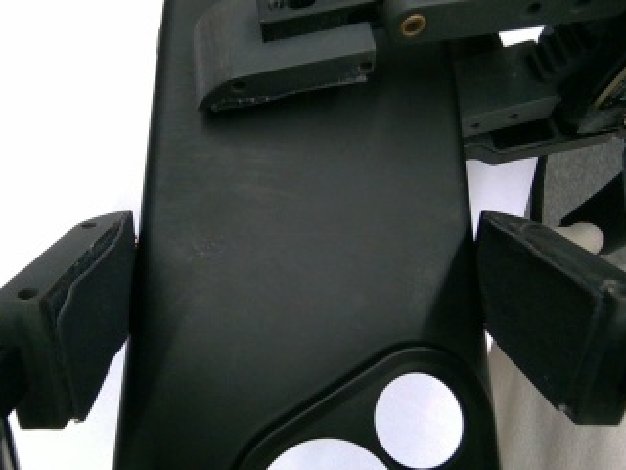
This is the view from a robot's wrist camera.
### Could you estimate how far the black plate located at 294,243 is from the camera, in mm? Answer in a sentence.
I'd estimate 88 mm.

